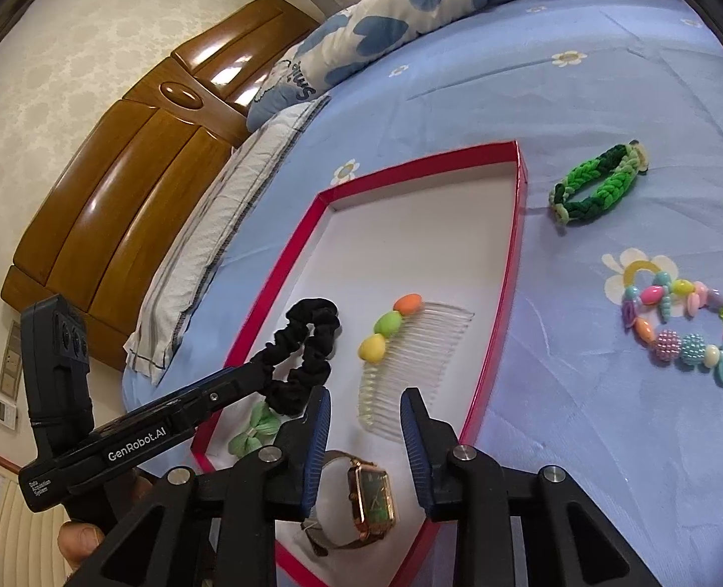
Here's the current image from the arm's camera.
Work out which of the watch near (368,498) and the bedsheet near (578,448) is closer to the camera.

the bedsheet

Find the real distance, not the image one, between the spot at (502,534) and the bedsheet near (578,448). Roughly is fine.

74 millimetres

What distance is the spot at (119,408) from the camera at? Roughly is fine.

739 millimetres

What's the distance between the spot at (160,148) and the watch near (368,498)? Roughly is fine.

1079 millimetres

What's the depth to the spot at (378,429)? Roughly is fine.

155 millimetres

